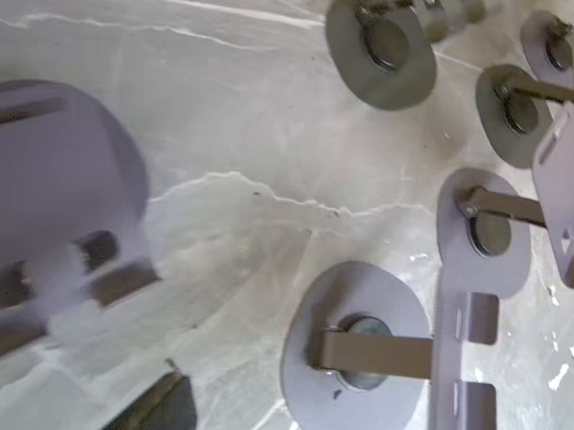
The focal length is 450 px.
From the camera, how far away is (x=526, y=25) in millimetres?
339

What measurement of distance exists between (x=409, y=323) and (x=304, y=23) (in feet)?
0.585

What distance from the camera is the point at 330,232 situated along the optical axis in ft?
0.819

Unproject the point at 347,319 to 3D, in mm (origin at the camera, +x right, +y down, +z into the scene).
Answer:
(34, 50, 244)

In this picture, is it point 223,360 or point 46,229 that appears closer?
point 46,229

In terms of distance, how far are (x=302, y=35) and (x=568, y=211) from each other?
18.1 cm

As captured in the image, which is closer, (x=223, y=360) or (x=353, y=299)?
(x=223, y=360)

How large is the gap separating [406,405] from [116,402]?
0.444 ft

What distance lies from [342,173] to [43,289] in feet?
0.459

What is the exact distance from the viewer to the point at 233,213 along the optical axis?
236 millimetres

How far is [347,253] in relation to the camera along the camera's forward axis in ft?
0.822

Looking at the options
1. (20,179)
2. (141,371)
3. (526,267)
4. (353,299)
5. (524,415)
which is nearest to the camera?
(20,179)

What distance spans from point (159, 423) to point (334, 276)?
15.2 cm

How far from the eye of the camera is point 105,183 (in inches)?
7.86

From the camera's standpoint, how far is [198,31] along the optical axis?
0.246m

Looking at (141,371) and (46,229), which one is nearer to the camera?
(46,229)

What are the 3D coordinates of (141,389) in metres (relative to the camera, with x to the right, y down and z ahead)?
(-0.054, 0.064, 0.214)

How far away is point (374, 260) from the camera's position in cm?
25.5

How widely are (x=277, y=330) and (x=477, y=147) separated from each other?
6.99 inches

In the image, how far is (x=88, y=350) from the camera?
21.1 centimetres

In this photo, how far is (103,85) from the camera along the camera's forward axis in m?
0.228

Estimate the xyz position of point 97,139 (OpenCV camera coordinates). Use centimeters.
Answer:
(-7.0, -3.0, 19.8)

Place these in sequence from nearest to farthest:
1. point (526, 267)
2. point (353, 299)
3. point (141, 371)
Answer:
point (141, 371)
point (353, 299)
point (526, 267)
